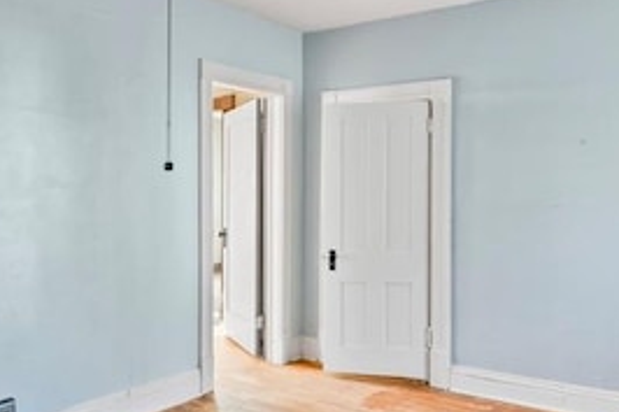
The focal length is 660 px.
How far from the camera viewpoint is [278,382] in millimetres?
4919

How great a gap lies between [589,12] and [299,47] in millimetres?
2076

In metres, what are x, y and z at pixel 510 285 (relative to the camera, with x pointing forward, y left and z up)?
(4.76, -1.29, -0.52)

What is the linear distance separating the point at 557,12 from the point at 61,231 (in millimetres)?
3410

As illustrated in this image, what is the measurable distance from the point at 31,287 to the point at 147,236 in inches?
35.6

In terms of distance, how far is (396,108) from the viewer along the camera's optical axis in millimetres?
5062

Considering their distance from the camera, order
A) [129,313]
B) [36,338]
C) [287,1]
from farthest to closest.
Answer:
[287,1], [129,313], [36,338]

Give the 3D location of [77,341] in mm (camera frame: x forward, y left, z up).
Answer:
(3543, 1301, -757)

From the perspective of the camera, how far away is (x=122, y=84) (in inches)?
149

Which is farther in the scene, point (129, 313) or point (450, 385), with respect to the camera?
point (450, 385)

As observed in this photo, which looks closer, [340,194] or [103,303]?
[103,303]

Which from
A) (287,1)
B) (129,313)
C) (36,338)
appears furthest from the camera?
(287,1)

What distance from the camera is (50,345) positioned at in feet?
11.1

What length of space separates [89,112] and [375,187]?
2354mm

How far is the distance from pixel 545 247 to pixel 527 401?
1012 millimetres

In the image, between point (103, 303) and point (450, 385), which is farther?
point (450, 385)

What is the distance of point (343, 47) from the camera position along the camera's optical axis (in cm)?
536

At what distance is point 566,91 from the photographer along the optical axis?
4568 mm

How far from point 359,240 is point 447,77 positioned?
1.35 metres

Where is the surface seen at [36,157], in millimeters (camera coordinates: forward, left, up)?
(3252, 1436, 255)

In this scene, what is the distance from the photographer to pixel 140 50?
12.9ft

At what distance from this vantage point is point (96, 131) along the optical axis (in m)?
3.62

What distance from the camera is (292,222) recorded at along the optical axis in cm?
547
